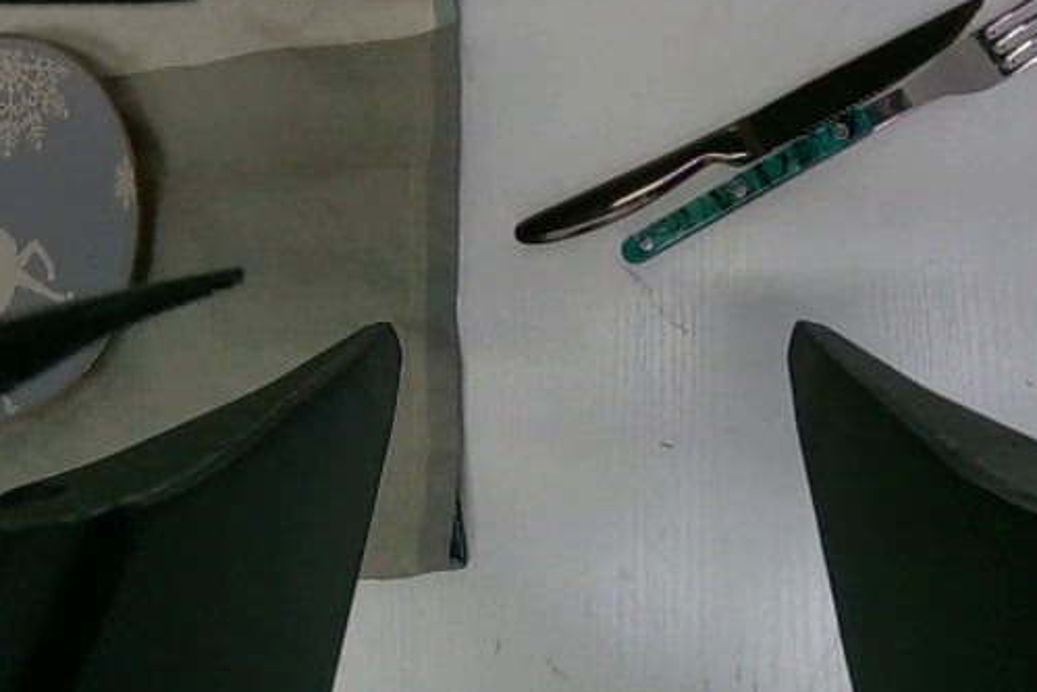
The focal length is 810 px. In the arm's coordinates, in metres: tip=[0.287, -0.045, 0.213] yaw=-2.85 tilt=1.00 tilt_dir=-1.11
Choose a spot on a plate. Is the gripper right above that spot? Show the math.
Plate: pixel (36, 196)
Going straight down, the gripper lands at: (720, 335)
Offset right in the picture ≈ -0.368 m
Offset up in the picture ≈ 0.074 m
Picture right, in the arm's axes = (cos(yaw), sin(yaw)) = (cos(-2.85), sin(-2.85)) = (-0.958, -0.287)
Picture up, in the arm's axes = (-sin(yaw), cos(yaw)) = (0.287, -0.958)
Move = offset right × picture right + offset up × picture up = -0.368 × (-0.958, -0.287) + 0.074 × (0.287, -0.958) = (0.374, 0.035) m
New position = tip + move = (0.287, -0.045) + (0.374, 0.035) = (0.661, -0.010) m
Distance to move = √(0.374² + 0.035²) = 0.376 m
Lined up (within 0.02 m)? 0.376 ≥ 0.02, so no
